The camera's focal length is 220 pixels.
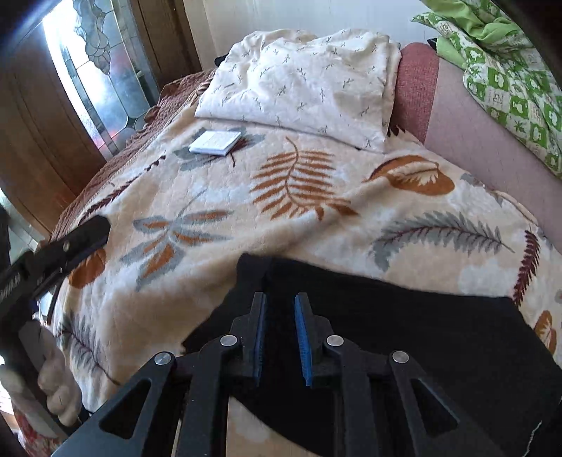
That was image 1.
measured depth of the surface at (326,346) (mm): 73
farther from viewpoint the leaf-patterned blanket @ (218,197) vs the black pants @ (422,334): leaf-patterned blanket
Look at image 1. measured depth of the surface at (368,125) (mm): 290
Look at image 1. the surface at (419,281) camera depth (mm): 191
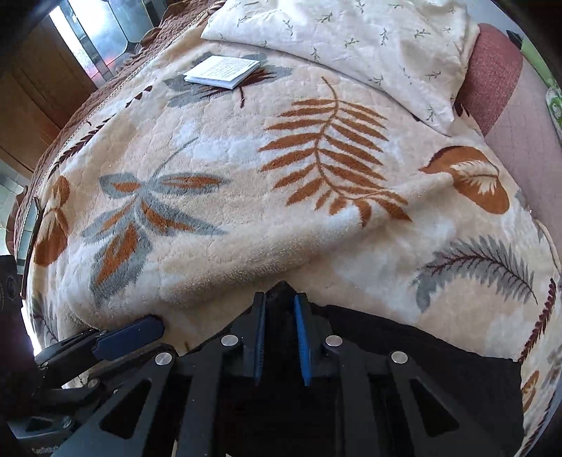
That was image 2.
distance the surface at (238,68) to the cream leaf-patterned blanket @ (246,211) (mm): 194
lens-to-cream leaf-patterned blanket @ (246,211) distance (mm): 154
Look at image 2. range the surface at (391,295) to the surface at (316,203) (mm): 89
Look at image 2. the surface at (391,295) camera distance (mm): 141
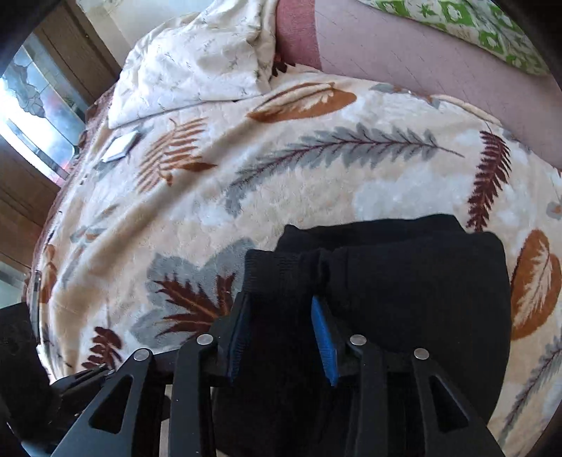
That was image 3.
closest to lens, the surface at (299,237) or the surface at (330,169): surface at (299,237)
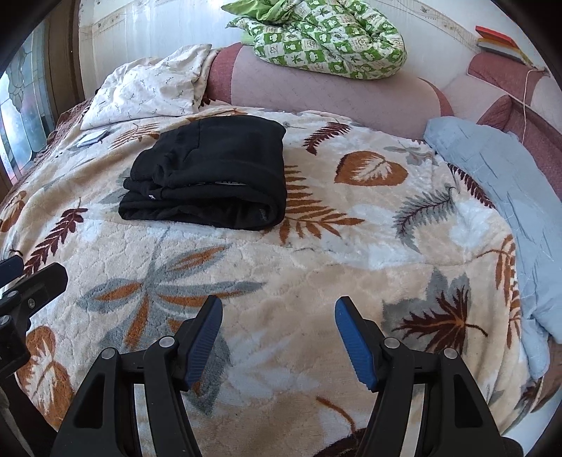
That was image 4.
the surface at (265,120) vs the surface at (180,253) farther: surface at (265,120)
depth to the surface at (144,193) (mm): 191
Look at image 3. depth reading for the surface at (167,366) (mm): 64
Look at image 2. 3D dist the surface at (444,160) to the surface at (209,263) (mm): 249
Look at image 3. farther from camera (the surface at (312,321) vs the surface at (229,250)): surface at (229,250)
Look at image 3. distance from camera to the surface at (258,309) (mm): 102
